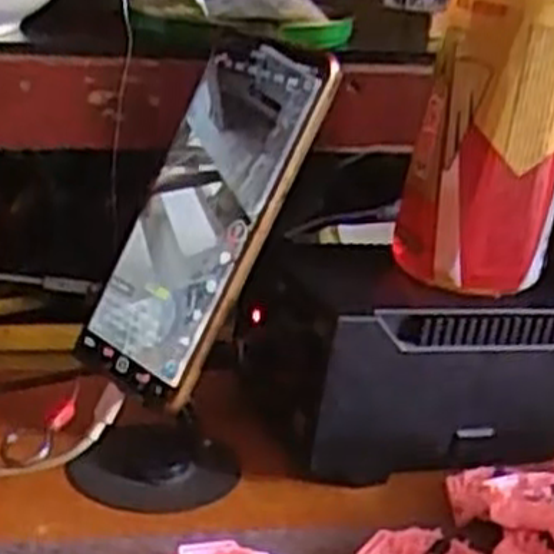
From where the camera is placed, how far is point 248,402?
54.1cm

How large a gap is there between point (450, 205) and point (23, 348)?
25.9 centimetres

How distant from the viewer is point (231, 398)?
0.551 meters

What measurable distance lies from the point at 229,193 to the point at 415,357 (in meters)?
0.117

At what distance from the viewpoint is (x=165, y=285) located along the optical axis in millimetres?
456

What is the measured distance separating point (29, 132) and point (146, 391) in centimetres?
17.0

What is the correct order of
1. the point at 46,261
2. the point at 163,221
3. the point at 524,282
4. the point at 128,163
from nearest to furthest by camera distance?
the point at 163,221, the point at 524,282, the point at 128,163, the point at 46,261

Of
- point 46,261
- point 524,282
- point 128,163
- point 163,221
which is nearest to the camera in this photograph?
point 163,221

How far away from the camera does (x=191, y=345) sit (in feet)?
1.430

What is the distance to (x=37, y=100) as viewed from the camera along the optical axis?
0.536 m

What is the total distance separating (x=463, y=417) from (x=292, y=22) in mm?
260

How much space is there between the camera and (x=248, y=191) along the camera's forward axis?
45.0 centimetres

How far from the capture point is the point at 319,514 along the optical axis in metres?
0.470

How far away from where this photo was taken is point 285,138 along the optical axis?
442mm

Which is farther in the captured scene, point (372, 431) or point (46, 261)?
point (46, 261)

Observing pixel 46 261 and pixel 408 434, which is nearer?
pixel 408 434

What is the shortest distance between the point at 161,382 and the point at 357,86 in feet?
0.777

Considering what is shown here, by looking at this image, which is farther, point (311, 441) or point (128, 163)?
point (128, 163)

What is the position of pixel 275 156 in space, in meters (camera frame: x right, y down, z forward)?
(-0.001, -0.050, 0.439)

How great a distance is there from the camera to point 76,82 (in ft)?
1.805

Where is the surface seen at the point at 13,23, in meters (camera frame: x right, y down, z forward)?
(-0.136, -0.131, 0.538)

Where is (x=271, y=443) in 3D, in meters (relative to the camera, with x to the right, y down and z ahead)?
(-0.003, 0.082, 0.505)

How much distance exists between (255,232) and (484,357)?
0.142m
